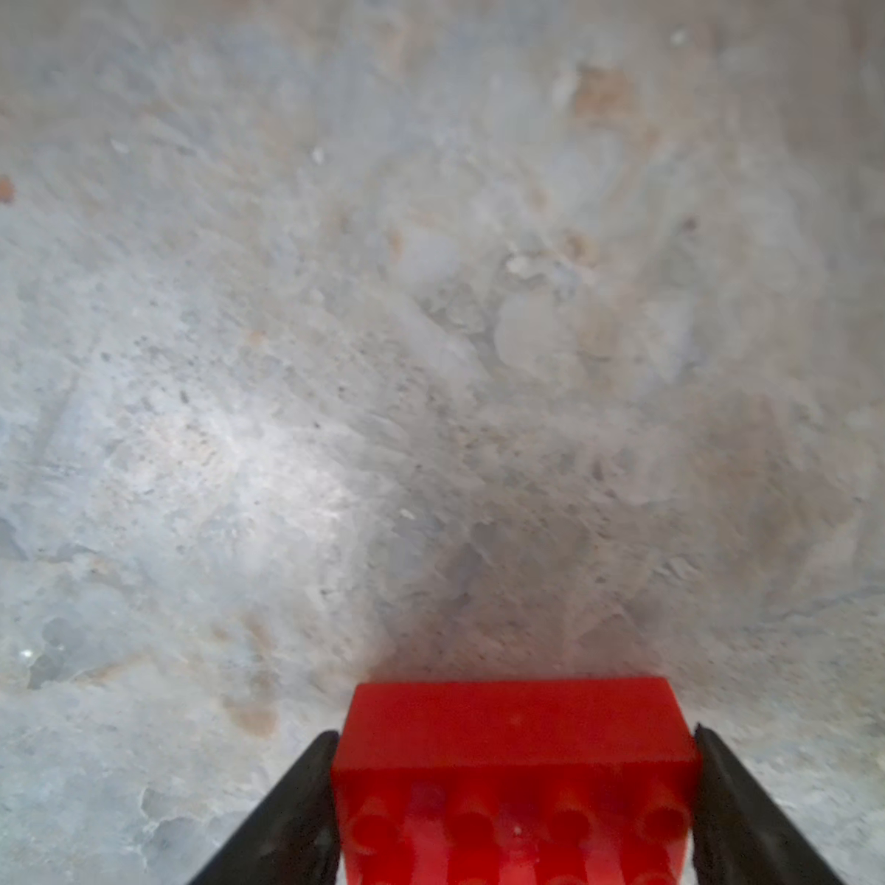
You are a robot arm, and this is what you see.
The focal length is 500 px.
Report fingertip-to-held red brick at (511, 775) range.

1.3cm.

